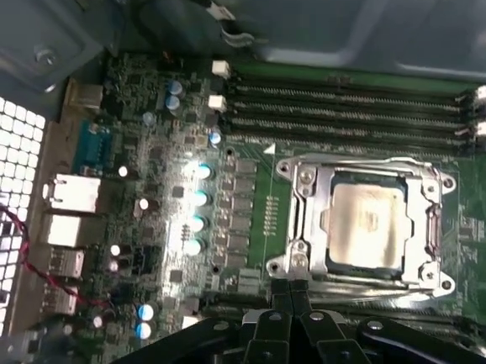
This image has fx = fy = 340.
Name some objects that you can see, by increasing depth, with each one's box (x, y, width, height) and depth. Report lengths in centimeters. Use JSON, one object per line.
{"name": "blue-topped capacitor", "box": [135, 322, 17, 18], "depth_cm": 17.1}
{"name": "blue-topped capacitor", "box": [137, 303, 18, 18], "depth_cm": 17.2}
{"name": "blue-topped capacitor", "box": [183, 239, 22, 17], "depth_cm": 17.7}
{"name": "blue-topped capacitor", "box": [188, 215, 19, 18], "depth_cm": 17.9}
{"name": "blue-topped capacitor", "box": [193, 190, 18, 17], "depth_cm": 18.1}
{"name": "blue-topped capacitor", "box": [195, 163, 18, 17], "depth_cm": 18.3}
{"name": "blue-topped capacitor", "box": [209, 129, 14, 19], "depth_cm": 18.6}
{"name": "blue-topped capacitor", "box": [165, 95, 15, 19], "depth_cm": 18.9}
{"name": "blue-topped capacitor", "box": [167, 80, 16, 18], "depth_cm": 19.1}
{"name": "black memory slot", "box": [221, 122, 247, 33], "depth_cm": 19.1}
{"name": "black memory slot", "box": [227, 92, 235, 31], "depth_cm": 19.4}
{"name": "blue-topped capacitor", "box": [142, 111, 14, 16], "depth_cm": 19.4}
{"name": "black memory slot", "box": [228, 103, 237, 34], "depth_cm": 19.5}
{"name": "black memory slot", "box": [230, 75, 230, 32], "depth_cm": 19.5}

